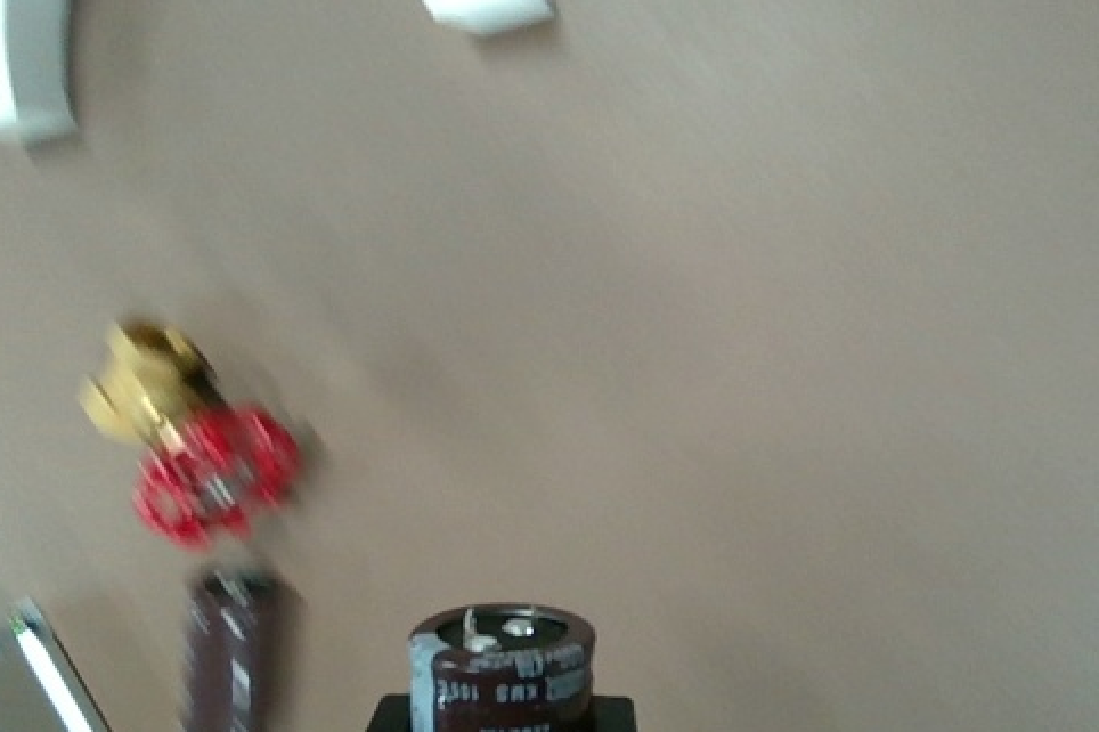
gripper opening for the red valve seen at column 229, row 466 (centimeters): 5
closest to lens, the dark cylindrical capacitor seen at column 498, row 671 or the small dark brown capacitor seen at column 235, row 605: dark cylindrical capacitor
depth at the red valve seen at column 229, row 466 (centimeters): 27
